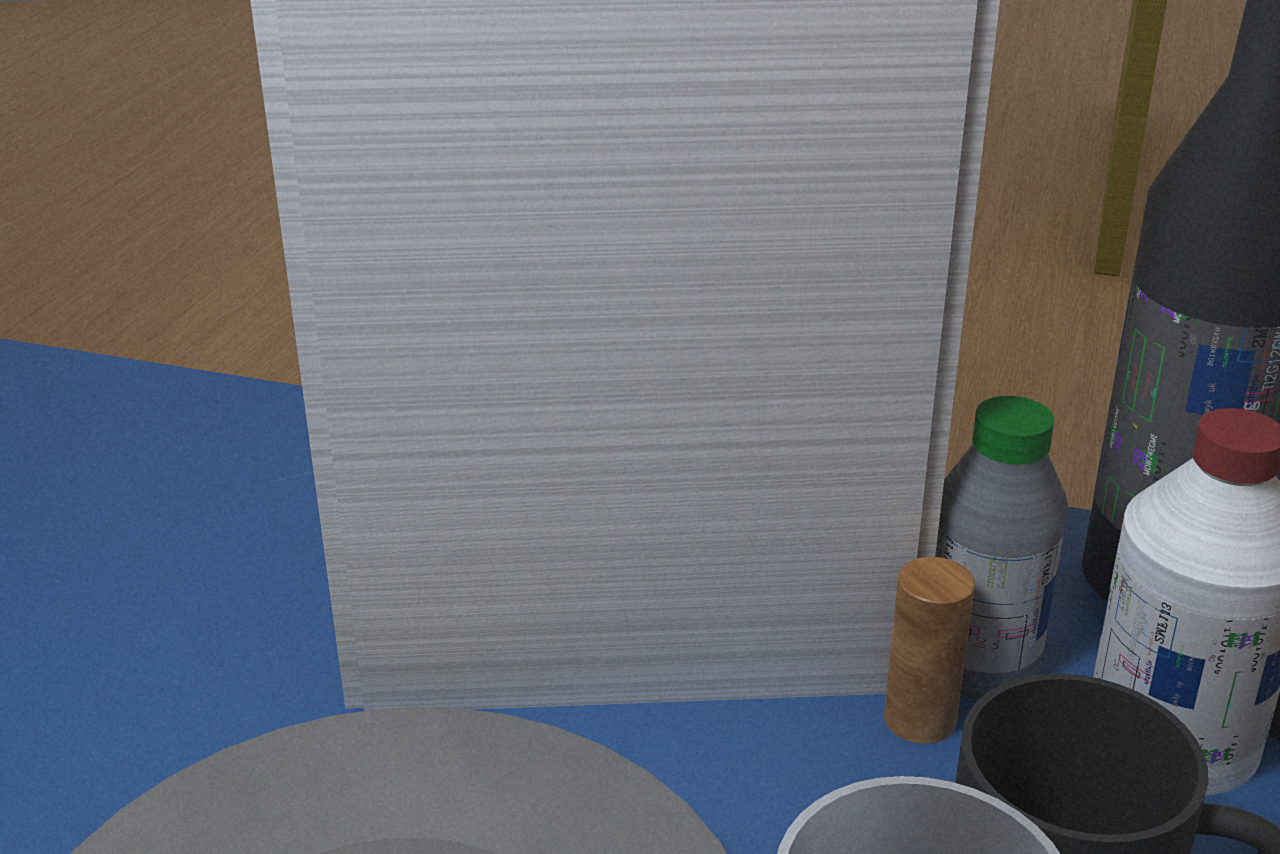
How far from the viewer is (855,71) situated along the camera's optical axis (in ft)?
1.719

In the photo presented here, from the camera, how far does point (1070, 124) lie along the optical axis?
113.09 inches

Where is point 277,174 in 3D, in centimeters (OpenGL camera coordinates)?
(-12.2, 8.5, -53.6)

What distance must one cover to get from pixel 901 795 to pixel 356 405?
0.242m

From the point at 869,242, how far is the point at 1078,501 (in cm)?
137.8

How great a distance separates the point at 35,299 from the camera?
230.3cm

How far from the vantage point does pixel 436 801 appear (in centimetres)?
60.4

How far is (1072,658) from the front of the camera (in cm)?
68.7

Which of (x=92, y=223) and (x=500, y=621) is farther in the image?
(x=92, y=223)

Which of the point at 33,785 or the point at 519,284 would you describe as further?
the point at 33,785

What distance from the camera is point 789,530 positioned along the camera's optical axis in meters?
0.621

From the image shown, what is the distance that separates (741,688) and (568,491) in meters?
0.123

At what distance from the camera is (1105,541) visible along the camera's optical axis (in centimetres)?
71.0

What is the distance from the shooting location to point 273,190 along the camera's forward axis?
2634mm

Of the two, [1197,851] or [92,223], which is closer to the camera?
[1197,851]

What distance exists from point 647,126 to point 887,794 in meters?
0.228

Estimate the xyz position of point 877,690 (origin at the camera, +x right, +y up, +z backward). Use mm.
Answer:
(99, -110, -666)

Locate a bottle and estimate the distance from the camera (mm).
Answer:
(1005, 538), 620 mm
